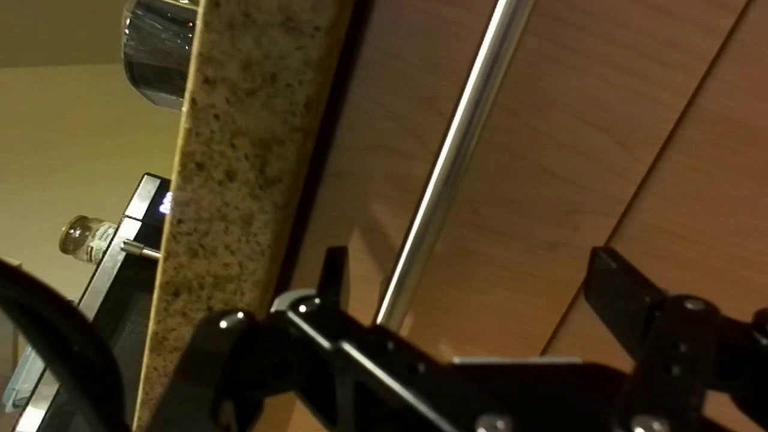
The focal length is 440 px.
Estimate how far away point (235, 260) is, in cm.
16.0
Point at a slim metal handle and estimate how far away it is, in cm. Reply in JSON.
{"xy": [507, 21], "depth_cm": 13.0}
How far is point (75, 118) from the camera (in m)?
2.591
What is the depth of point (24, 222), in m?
1.768
